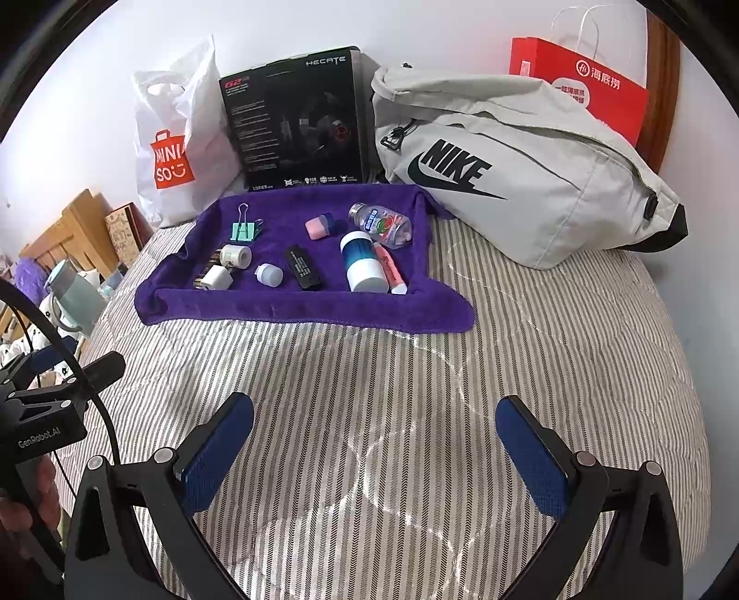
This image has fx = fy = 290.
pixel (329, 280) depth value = 0.304 meters.
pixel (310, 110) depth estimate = 0.330 meters.
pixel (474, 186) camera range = 0.283 meters.
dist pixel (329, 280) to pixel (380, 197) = 0.150 meters.
